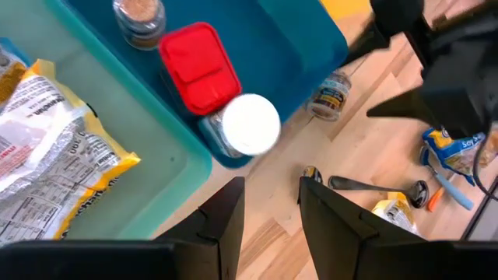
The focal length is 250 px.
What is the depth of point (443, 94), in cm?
18.3
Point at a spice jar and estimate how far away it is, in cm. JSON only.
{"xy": [141, 14], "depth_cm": 19.3}
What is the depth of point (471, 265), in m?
0.036
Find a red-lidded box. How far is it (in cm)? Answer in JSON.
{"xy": [194, 57], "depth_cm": 19.1}
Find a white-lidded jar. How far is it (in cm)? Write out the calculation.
Position in the image: (241, 129)
Opposite edges: (228, 104), (259, 154)
Span in the image = √((259 − 228)² + (154 − 104)²) = 59 px
Real span ≈ 4.3 cm
Distance from the camera = focal length × real span / span in the image = 250 × 4.3 / 59 = 18.2 cm
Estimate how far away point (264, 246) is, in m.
0.309
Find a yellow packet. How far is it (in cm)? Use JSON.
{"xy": [63, 159], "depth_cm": 19.0}
